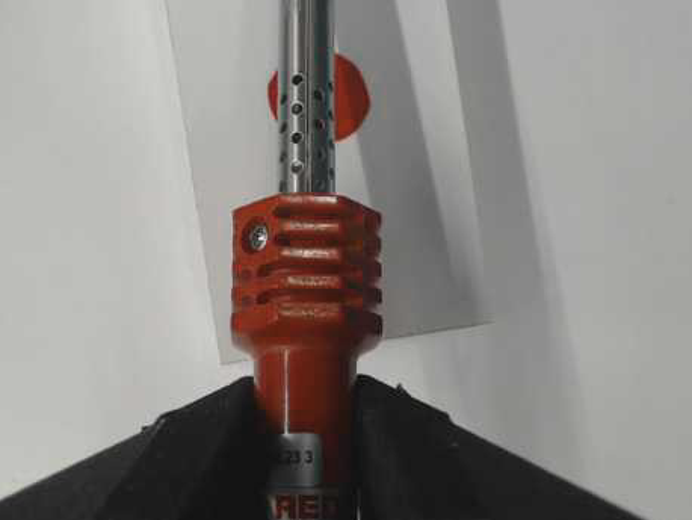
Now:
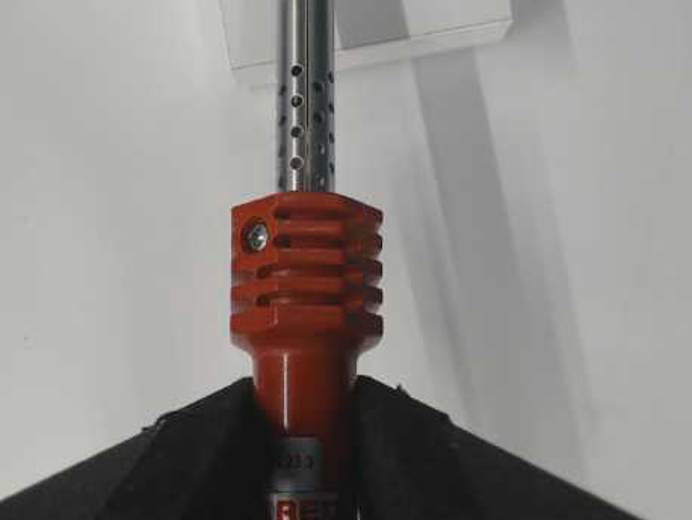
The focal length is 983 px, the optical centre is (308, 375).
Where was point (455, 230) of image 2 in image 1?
hidden
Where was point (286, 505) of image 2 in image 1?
moved
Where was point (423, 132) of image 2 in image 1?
hidden
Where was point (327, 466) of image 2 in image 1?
moved
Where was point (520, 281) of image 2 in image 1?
out of view
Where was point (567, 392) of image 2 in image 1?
out of view
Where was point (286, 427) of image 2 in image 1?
moved
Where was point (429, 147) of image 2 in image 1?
hidden
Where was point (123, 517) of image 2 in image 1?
on the gripper
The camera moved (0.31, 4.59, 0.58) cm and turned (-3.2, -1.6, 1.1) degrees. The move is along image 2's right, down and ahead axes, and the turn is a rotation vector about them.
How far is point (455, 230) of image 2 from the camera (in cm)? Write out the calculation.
In image 1: hidden, so can't triangulate
Estimated depth ≈ 20.8 cm
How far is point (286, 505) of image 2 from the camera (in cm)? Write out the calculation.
In image 1: it moved, so can't triangulate
Estimated depth ≈ 14.4 cm
